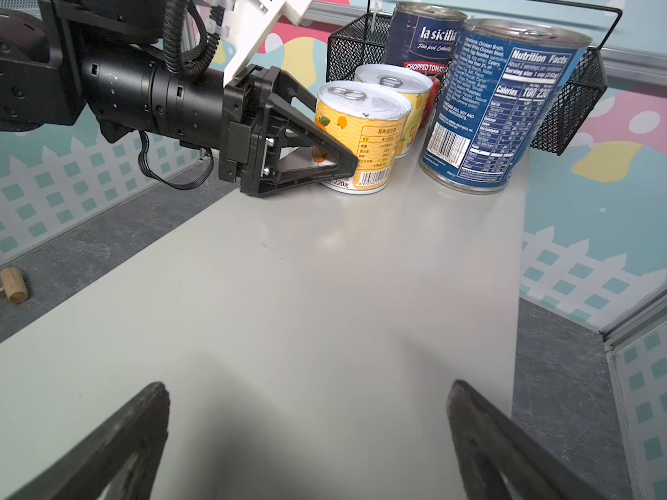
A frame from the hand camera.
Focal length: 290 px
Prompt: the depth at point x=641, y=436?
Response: 543 millimeters

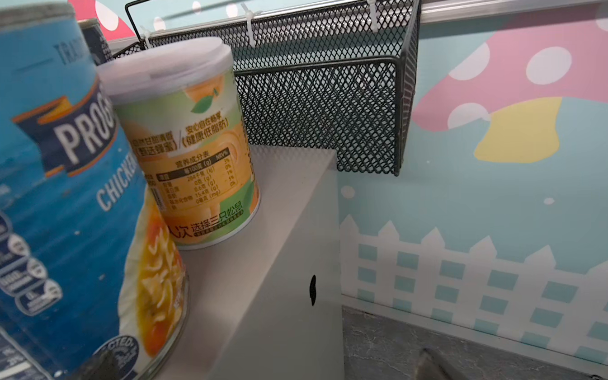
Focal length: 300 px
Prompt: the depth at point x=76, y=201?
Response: 73 millimeters

